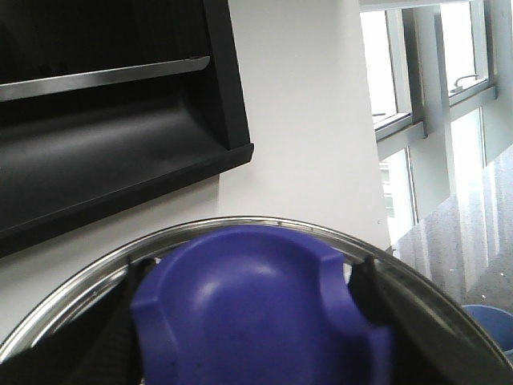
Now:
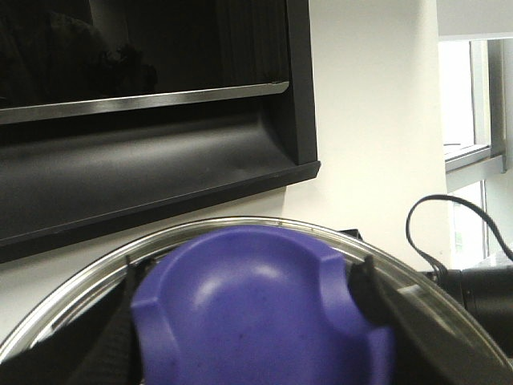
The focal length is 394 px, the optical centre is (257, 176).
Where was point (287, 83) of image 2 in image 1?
[207, 57]
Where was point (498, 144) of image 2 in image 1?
[418, 111]
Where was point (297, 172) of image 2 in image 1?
[229, 157]
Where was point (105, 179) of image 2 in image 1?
out of view
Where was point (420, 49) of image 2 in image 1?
[343, 17]
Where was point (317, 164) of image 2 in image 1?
[251, 146]
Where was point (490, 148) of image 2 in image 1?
[412, 116]
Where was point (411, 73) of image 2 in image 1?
[337, 43]
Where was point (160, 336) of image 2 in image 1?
moved
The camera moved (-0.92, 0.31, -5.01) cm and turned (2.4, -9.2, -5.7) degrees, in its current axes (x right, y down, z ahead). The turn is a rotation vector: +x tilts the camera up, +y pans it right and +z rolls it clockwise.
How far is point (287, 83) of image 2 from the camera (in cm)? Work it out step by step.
Match in image 1: (207, 57)
Lens distortion: small
Without the rotation = (207, 57) rotated by (-2.4, 9.2, 5.7) degrees = (282, 74)
Shift in y = 74 - 83 = -9 px, too small to triangulate
Depth by eye ≈ 47.7 cm
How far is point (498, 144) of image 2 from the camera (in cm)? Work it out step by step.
Match in image 1: (418, 111)
Lens distortion: small
Without the rotation = (418, 111) rotated by (-2.4, 9.2, 5.7) degrees = (502, 144)
Shift in x = 502 - 498 = 4 px, too small to triangulate
Depth by eye ≈ 160.9 cm
